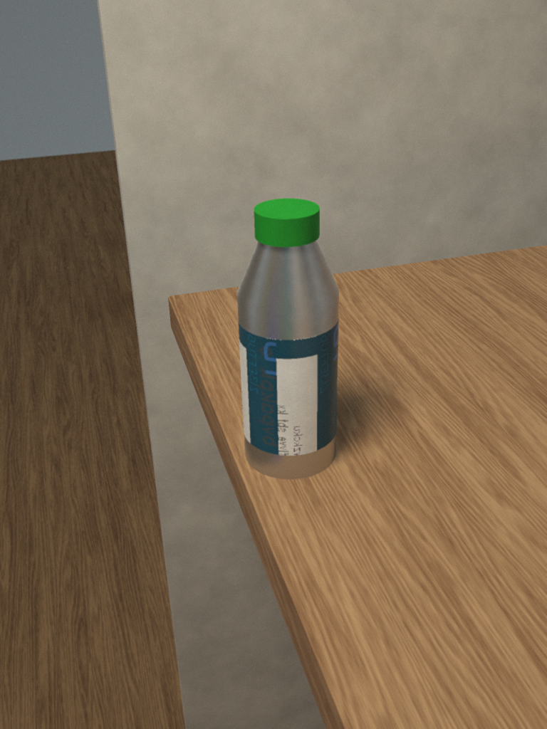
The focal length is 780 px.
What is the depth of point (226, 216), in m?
0.802
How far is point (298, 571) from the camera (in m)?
0.344
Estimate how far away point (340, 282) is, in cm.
61.8
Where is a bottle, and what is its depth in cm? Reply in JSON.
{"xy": [288, 344], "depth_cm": 36.2}
